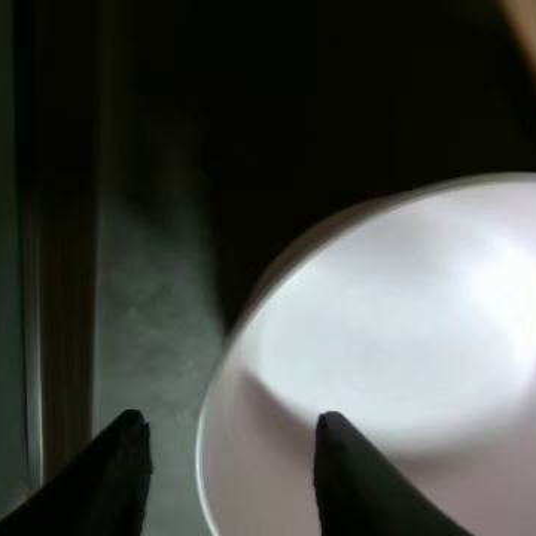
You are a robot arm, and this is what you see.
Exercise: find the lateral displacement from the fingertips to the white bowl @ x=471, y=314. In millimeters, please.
Right: 72 millimeters.

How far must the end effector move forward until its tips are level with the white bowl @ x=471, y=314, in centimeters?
Approximately 4.8 centimeters.

